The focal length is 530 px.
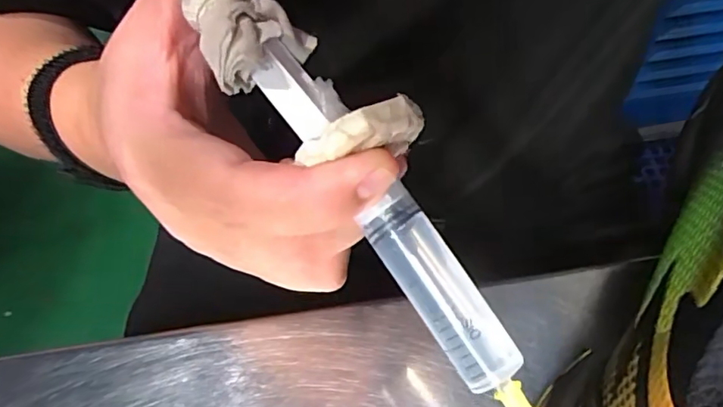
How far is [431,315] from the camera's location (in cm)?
13.8

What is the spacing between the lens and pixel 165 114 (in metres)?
0.149

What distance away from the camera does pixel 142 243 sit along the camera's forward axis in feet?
3.836

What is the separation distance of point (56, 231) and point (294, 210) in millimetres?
1258

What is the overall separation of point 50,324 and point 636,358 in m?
1.232

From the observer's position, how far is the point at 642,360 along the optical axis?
0.398 feet

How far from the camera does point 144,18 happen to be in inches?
6.35

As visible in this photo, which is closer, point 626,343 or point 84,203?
point 626,343

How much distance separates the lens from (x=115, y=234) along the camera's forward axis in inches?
46.73

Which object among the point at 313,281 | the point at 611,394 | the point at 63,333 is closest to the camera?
the point at 611,394

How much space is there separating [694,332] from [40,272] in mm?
1300

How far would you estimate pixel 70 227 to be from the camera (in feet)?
3.892

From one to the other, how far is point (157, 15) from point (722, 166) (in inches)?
6.74

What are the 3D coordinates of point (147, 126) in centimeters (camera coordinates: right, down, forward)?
(-6.0, -2.1, 14.9)

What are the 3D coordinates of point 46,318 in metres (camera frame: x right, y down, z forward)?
(-0.664, 0.243, 1.109)

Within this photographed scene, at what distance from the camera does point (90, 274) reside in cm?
115.4

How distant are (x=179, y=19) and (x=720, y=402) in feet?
0.527

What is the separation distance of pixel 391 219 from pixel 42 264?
125.0 cm

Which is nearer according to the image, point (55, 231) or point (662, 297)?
point (662, 297)

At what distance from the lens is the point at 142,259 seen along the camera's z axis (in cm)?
117.5

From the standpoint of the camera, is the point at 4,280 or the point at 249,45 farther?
the point at 4,280

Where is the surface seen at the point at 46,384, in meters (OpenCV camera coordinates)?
(-0.119, 0.068, 0.198)

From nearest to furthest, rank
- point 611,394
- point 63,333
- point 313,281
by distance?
point 611,394, point 313,281, point 63,333
